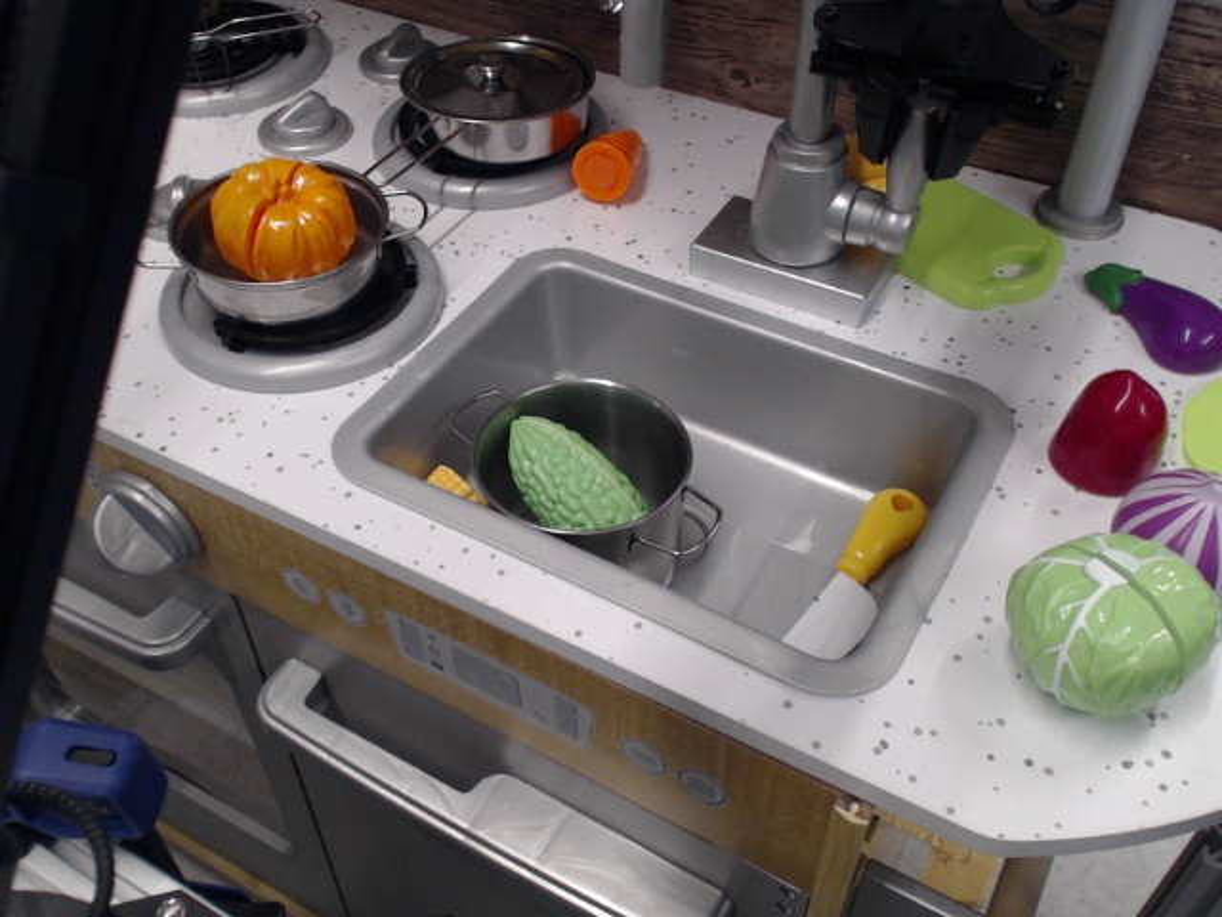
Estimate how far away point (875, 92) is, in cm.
47.3
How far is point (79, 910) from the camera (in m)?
0.27
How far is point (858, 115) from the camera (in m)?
0.49
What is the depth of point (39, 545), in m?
0.18
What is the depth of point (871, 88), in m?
0.47
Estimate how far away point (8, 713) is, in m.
0.19
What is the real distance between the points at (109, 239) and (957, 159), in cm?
40.4
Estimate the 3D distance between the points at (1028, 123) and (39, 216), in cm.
41.2
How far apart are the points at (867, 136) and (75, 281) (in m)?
0.40
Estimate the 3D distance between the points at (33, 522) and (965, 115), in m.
0.40
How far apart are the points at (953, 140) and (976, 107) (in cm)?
2.0
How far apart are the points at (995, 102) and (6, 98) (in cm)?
40.0
